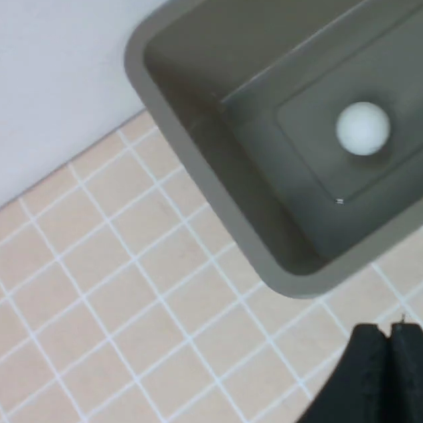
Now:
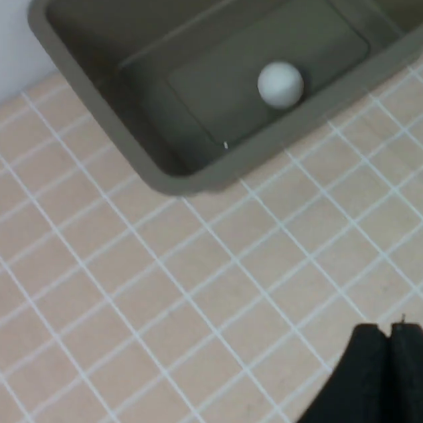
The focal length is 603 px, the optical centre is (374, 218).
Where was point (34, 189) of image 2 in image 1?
[136, 248]
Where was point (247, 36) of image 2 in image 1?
[363, 61]
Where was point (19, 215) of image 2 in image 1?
[123, 276]
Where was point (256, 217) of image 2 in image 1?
[375, 290]
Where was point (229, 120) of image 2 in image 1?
[344, 169]
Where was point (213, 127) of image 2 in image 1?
[325, 178]
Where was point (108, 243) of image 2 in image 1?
[216, 313]
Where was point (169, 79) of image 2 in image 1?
[276, 117]
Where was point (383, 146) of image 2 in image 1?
out of view
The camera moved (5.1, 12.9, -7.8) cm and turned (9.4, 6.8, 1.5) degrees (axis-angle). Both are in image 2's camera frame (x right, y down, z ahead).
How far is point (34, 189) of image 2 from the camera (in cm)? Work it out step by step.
Same point in image 1: (136, 248)
Lens distortion: small
With the camera's turn undone = (136, 248) rotated by (-9.4, -6.8, -1.5) degrees = (44, 362)
Disparity in y = 362 - 189 = 173 px
Pixels from centre = 362 - 218 = 144 px
Depth = (focal length · move down - pixels from centre · move ahead) / disparity = (603 · 12.9 - 144 · (-7.8)) / 173 = (7778.7 - (-1123.2)) / 173 = 8901.9 / 173 = 51.5 cm
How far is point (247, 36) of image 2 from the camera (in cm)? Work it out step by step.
Same point in image 1: (363, 61)
Lens distortion: small
With the camera's turn undone = (363, 61) rotated by (-9.4, -6.8, -1.5) degrees = (289, 164)
Disparity in y = 164 - 36 = 128 px
Pixels from centre = 164 - 218 = -54 px
Depth = (focal length · move down - pixels from centre · move ahead) / disparity = (603 · 12.9 - (-54) · (-7.8)) / 128 = (7778.7 - 421.2) / 128 = 7357.5 / 128 = 57.5 cm
